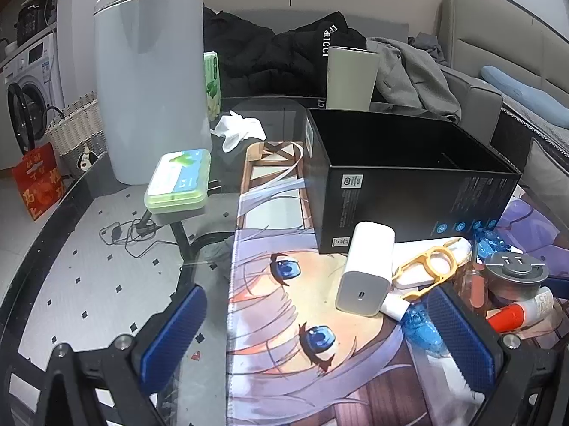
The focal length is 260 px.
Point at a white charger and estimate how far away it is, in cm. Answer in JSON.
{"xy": [366, 280], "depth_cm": 13.4}
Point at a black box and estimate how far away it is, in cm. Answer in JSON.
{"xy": [416, 175], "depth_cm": 16.3}
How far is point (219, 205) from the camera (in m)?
0.233
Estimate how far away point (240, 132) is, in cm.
34.2
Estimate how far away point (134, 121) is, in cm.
21.7
